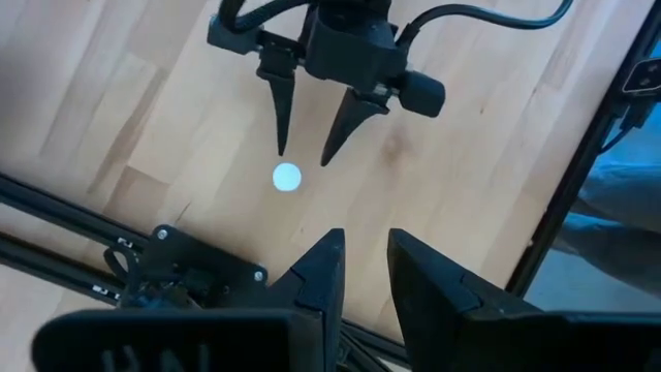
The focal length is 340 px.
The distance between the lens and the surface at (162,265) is 33 cm.
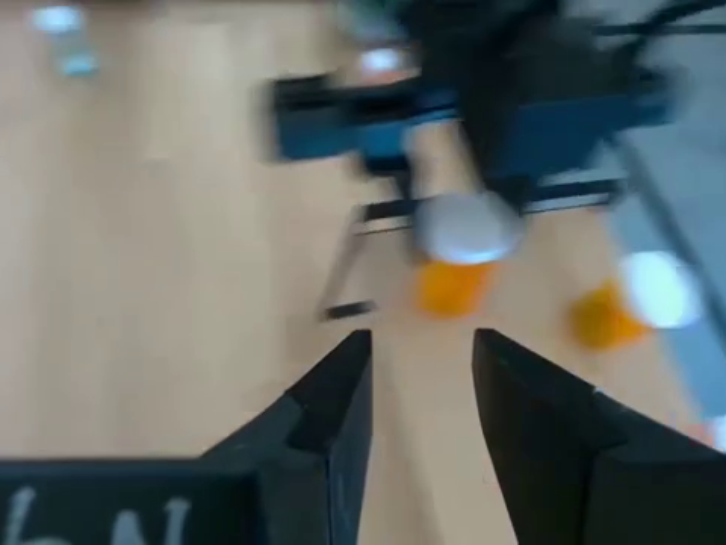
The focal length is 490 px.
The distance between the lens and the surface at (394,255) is 32 cm.
